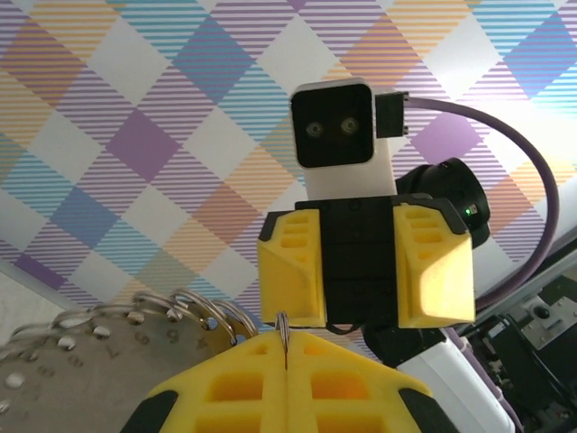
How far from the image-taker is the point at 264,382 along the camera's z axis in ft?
0.221

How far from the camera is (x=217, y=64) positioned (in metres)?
0.520

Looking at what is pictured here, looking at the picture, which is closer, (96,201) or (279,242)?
(279,242)

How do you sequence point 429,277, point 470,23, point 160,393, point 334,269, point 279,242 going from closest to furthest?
point 160,393, point 429,277, point 279,242, point 334,269, point 470,23

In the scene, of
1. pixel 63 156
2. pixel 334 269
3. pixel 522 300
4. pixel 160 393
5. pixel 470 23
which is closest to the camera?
pixel 160 393

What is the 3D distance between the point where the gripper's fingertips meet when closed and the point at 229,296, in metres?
0.629

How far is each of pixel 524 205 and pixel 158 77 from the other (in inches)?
26.22

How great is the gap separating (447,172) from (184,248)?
1.649 feet

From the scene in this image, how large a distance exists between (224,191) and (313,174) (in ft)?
1.378

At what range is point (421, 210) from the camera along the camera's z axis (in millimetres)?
164

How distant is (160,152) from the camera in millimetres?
574

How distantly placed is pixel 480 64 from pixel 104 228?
0.673 metres

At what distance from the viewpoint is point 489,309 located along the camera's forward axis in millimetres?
702

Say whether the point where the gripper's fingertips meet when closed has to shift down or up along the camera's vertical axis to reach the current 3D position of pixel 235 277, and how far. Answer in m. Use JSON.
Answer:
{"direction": "down", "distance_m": 0.080}

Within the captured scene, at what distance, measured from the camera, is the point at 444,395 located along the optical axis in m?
0.325

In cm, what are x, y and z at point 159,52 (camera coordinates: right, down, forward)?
(-18.1, -24.0, 51.1)

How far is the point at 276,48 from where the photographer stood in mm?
514

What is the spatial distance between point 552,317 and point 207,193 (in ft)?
2.298

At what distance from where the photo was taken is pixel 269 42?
20.10 inches

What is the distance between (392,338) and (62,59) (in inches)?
22.40

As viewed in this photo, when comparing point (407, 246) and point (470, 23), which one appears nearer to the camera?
point (407, 246)

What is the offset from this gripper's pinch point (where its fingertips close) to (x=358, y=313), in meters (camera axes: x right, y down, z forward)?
(0.040, 0.017, 0.098)

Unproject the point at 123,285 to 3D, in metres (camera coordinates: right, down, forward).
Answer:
(-0.306, 0.130, 0.677)

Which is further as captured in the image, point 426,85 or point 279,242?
point 426,85

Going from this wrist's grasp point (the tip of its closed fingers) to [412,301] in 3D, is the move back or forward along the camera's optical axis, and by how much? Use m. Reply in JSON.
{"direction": "forward", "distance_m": 0.025}

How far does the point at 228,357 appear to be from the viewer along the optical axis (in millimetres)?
76

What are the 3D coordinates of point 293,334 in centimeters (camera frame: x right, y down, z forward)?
(0.2, 2.9, 8.7)
